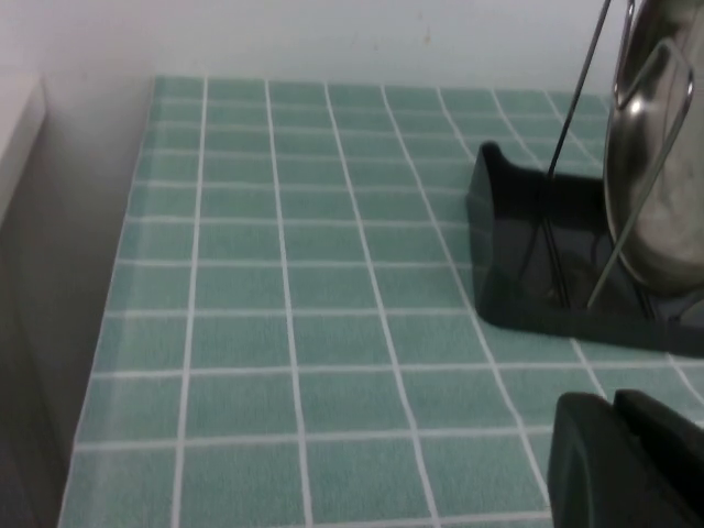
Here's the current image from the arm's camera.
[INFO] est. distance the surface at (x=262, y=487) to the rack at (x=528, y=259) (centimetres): 23.3
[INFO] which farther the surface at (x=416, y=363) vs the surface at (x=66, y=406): surface at (x=66, y=406)
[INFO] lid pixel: (x=660, y=187)
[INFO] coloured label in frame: no
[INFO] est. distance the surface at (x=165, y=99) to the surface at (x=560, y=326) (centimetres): 35.4
